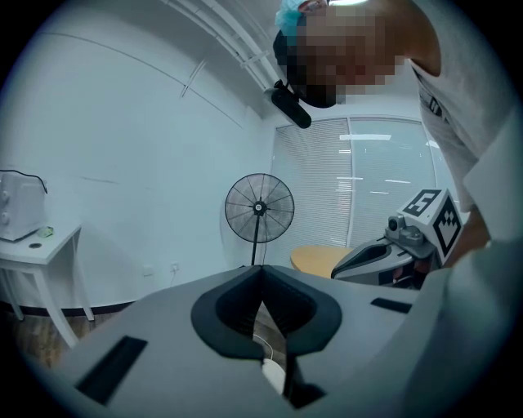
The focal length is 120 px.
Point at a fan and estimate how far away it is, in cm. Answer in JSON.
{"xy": [260, 202], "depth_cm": 143.8}
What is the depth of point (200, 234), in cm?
127.6
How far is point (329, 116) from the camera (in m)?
1.45
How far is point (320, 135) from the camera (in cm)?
151.2
